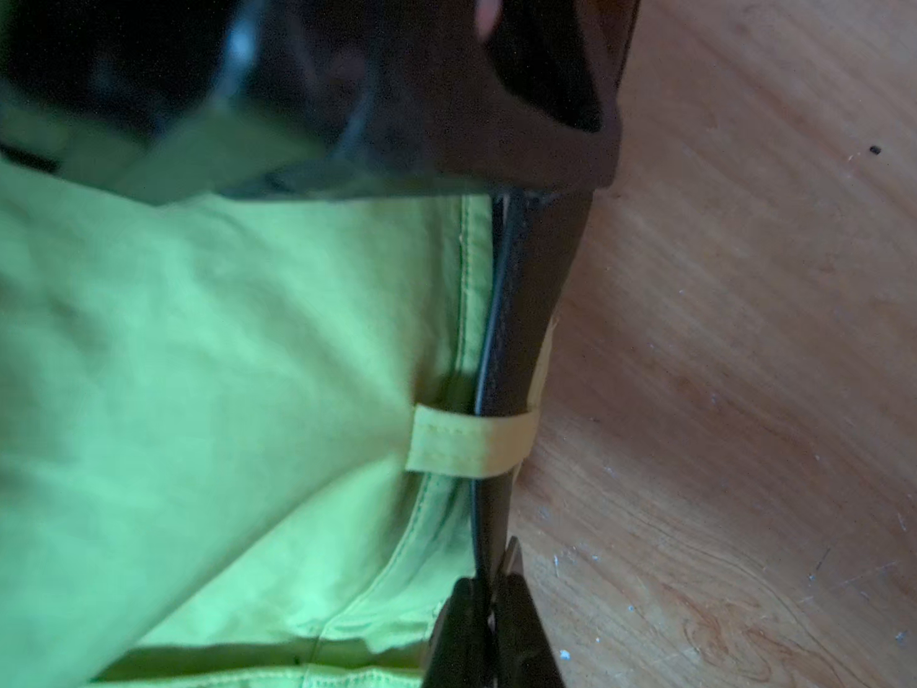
the cloth at pixel column 145, row 331 forward separation from the gripper tips along the gripper's axis ... 9 millimetres
the cloth at pixel column 145, row 331 lateral offset from the fingertips ... 65 millimetres left
the cloth at pixel column 145, row 331 height off gripper centerline, wrist view ... 58 millimetres up
